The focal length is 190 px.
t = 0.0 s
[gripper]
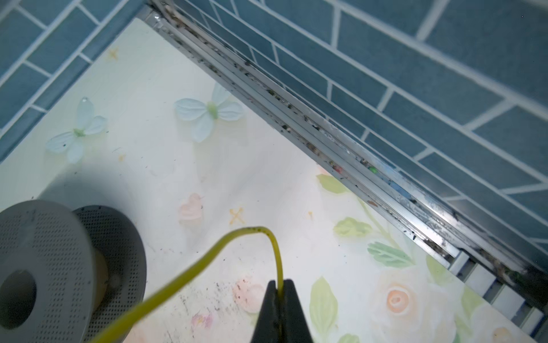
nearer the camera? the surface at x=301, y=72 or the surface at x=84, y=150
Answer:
the surface at x=301, y=72
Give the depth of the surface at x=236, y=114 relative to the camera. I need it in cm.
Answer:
about 28.6 centimeters
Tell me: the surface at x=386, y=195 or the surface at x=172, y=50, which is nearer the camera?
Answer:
the surface at x=386, y=195
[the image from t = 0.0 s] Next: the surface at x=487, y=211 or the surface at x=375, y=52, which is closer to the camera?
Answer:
the surface at x=375, y=52
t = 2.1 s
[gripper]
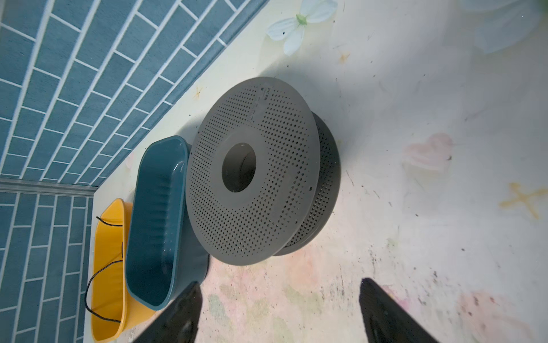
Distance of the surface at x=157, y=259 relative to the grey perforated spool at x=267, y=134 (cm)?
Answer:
about 34.6 centimeters
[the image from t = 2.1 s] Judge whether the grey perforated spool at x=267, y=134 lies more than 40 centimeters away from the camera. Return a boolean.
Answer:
false
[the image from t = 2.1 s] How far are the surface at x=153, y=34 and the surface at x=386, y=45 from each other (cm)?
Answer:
about 40.9 centimeters
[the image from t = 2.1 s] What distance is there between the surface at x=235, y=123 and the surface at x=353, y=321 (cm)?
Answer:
about 23.9 centimeters
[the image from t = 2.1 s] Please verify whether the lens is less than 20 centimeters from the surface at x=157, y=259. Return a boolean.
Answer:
false
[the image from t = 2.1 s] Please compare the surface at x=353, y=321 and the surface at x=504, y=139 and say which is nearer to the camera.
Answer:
the surface at x=504, y=139
